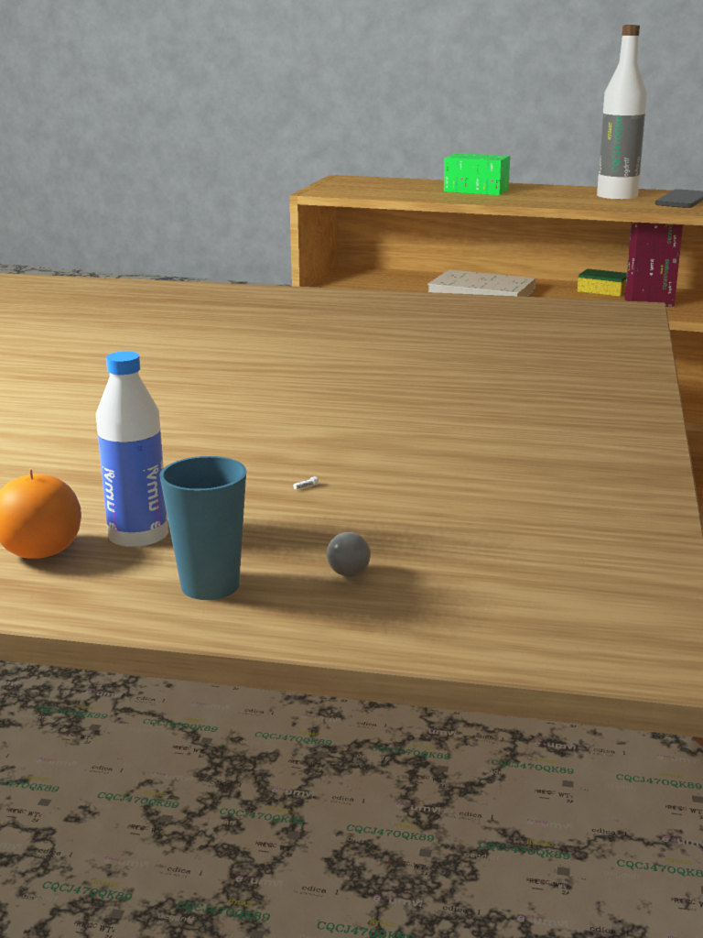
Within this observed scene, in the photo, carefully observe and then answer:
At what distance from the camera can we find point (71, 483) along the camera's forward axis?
1258 millimetres

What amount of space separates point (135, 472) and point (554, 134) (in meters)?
3.445

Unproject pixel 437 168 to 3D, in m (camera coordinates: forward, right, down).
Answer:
(4.357, 0.317, -1.114)

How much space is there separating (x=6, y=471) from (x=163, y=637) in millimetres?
413

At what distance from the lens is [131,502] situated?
1.101 m

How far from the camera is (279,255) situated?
184.06 inches

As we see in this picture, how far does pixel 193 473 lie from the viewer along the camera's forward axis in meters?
1.037

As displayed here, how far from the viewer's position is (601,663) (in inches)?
36.52

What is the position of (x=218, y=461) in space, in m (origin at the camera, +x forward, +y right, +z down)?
(1.035, -0.117, -0.007)

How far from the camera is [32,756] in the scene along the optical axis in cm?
191.4

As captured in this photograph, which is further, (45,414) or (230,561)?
(45,414)

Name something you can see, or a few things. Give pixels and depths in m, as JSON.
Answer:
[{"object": "cup", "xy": [206, 523], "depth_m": 0.987}]

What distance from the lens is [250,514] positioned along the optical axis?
1.184 m

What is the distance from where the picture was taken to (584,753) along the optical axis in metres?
1.911

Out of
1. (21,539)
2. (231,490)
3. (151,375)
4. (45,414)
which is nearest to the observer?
(231,490)

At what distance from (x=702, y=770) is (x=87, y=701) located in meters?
1.039

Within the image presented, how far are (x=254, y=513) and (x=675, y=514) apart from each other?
0.422 m

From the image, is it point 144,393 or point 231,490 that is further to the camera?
point 144,393
